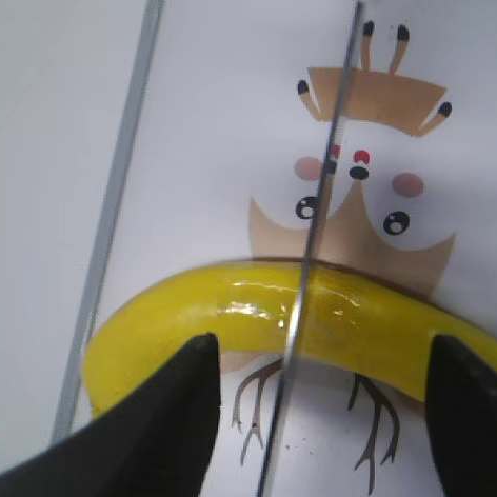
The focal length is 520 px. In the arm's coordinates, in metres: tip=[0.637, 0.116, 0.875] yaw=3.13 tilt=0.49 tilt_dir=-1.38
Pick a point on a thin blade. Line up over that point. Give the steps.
Thin blade: at (296, 321)
Going straight down, the gripper lands at: (339, 351)
Gap right in the image ~ -0.016 m
Gap up in the image ~ 0.010 m
Image right, in the arm's axes = (cos(yaw), sin(yaw)) = (cos(3.13), sin(3.13)) = (-1.000, 0.012)
Image up, in the arm's axes = (-sin(yaw), cos(yaw)) = (-0.012, -1.000)
Move = gap right * image right + gap up * image up = -0.016 * (-1.000, 0.012) + 0.010 * (-0.012, -1.000) = (0.016, -0.010) m
New position = tip + move = (0.637, 0.116) + (0.016, -0.010) = (0.653, 0.106) m
Distance to move = sqrt(0.016**2 + (-0.010)**2) = 0.019 m
Lined up already (within 0.02 m)? 0.019 < 0.02, so yes
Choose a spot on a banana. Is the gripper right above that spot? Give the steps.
Banana: at (366, 329)
Going straight down, the gripper lands at: (339, 351)
Gap right in the image ~ 0.009 m
Gap up in the image ~ 0.008 m
Image right, in the arm's axes = (cos(yaw), sin(yaw)) = (cos(3.13), sin(3.13)) = (-1.000, 0.012)
Image up, in the arm's axes = (-sin(yaw), cos(yaw)) = (-0.012, -1.000)
Move = gap right * image right + gap up * image up = 0.009 * (-1.000, 0.012) + 0.008 * (-0.012, -1.000) = (-0.009, -0.008) m
New position = tip + move = (0.637, 0.116) + (-0.009, -0.008) = (0.628, 0.108) m
Distance to move = sqrt((-0.009)**2 + (-0.008)**2) = 0.012 m
Lined up (within 0.02 m)? 0.012 < 0.02, so yes
